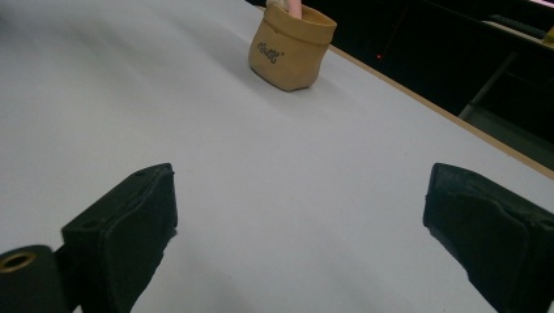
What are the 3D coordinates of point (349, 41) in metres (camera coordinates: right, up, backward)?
(0.443, 0.702, -1.720)

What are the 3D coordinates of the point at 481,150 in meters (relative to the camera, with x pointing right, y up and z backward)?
(0.248, 0.007, -0.342)

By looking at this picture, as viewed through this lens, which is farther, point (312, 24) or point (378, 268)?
point (312, 24)

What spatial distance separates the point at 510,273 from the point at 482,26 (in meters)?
1.113

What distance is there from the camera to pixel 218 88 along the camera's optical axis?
0.285m

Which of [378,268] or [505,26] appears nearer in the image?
[378,268]

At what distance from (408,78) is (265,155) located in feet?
5.811

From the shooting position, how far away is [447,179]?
0.082 meters

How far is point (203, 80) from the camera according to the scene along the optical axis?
289 mm

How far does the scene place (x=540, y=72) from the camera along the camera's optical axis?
4.180 ft

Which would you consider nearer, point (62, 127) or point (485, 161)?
point (62, 127)

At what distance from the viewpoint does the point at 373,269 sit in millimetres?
167

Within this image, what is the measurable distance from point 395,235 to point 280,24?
22.2cm

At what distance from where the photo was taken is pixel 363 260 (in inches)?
6.73

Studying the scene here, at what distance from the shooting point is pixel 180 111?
23.8cm

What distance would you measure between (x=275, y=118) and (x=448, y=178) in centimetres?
20.0

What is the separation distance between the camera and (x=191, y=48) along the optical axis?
1.118ft
